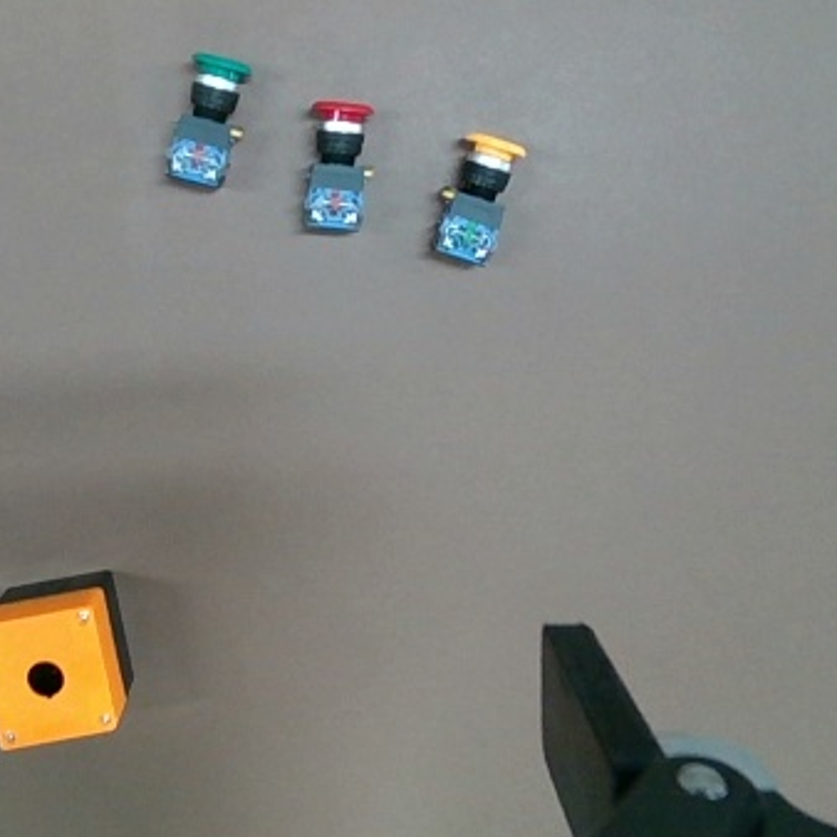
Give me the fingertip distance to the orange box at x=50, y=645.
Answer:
It's 447 mm.
